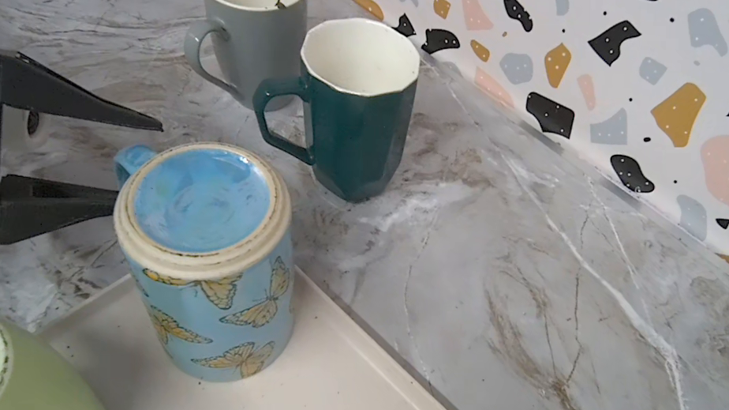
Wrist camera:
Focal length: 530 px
Facing the same way as the lens, would the blue butterfly mug be off to your left or right?
left
If one arm comes in from the left edge of the photo and another from the right, which arm is nearer to the blue butterfly mug, left or right?
left
